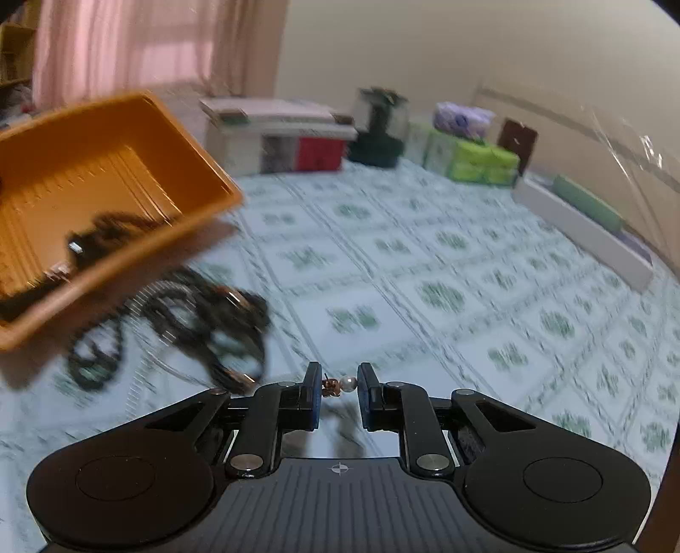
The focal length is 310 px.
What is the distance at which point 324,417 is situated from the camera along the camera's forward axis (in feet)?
0.567

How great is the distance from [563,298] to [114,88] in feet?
7.178

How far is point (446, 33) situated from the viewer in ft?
4.010

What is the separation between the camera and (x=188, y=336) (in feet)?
0.628

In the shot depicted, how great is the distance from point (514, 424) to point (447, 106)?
0.795 meters

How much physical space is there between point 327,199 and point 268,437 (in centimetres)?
38.7

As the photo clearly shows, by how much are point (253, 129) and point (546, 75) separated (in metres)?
1.743

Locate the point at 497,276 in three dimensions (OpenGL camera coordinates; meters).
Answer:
(0.183, 0.021, -0.337)

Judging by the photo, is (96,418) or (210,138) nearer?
(96,418)

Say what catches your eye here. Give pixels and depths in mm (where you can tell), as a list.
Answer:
- tray (204, 173): 294 mm
- white pearl (345, 383)

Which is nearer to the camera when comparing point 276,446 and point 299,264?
point 276,446

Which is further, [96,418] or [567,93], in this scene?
[567,93]

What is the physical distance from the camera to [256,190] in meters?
0.415

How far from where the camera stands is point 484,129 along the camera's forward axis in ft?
2.058

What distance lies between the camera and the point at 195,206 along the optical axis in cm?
30.8

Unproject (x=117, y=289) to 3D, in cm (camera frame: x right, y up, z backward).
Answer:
(-18.3, 0.5, -21.5)

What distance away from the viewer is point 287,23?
950 mm

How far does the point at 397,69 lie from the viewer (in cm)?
128.3
